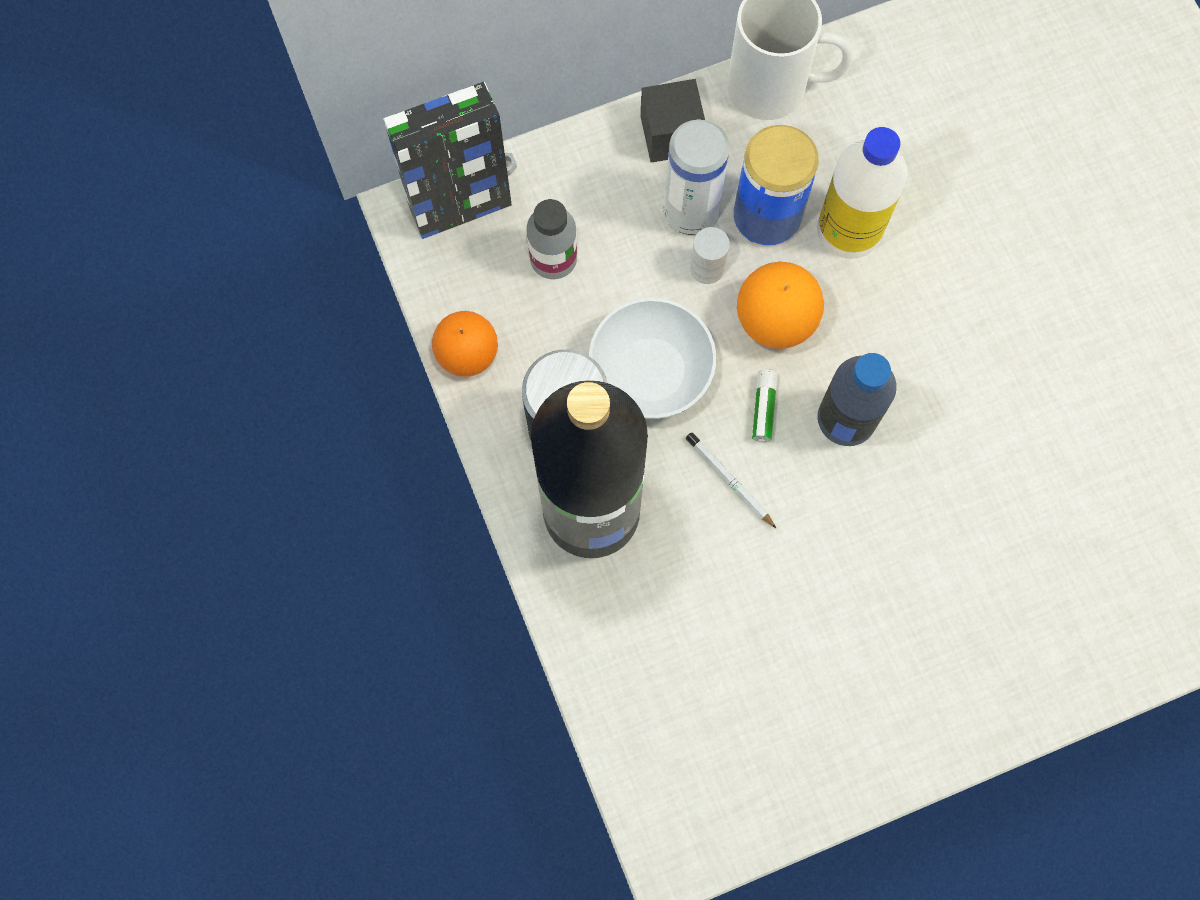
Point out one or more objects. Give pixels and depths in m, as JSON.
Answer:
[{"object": "can", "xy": [695, 176], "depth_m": 1.253}, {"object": "box", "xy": [451, 159], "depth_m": 1.253}]

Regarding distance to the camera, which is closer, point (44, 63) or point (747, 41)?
point (747, 41)

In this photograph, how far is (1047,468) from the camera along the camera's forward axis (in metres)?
1.30

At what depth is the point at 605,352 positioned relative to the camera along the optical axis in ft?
4.34

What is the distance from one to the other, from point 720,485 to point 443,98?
421mm

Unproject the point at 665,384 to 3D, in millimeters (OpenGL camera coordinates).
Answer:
(61, 61, -1325)

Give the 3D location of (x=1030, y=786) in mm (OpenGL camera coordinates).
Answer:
(558, -436, -1848)

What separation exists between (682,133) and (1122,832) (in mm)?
1134

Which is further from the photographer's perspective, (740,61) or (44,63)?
(44,63)

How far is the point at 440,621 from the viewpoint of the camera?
1.91 meters

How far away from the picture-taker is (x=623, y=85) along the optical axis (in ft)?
6.88

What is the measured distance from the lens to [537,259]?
132.6 centimetres

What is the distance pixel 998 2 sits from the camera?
1.45m

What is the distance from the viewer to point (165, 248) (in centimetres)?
206.7

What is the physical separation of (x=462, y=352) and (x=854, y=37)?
1.717 ft

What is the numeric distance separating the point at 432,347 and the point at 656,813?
1.510 feet

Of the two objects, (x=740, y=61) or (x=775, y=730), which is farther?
(x=740, y=61)

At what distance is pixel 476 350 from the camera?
50.61 inches
